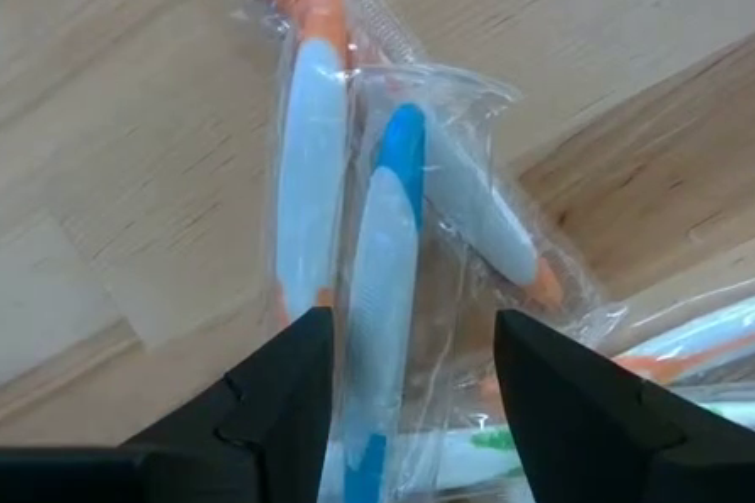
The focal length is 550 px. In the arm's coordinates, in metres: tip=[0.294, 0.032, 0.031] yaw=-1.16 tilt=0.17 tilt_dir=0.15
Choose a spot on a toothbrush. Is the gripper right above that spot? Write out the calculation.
Toothbrush: at (386, 246)
Where the gripper would land: (408, 325)
Offset right in the picture ≈ -0.004 m
Offset up in the picture ≈ 0.017 m
Picture right, in the arm's axes = (cos(yaw), sin(yaw)) = (cos(-1.16), sin(-1.16)) = (0.399, -0.917)
Picture up, in the arm's axes = (-sin(yaw), cos(yaw)) = (0.917, 0.399)
Move = offset right * picture right + offset up * picture up = -0.004 * (0.399, -0.917) + 0.017 * (0.917, 0.399) = (0.014, 0.010) m
New position = tip + move = (0.294, 0.032) + (0.014, 0.010) = (0.308, 0.042) m
Distance to move = sqrt(0.014^2 + 0.010^2) = 0.017 m
Lined up (within 0.02 m)? 0.017 < 0.02, so yes
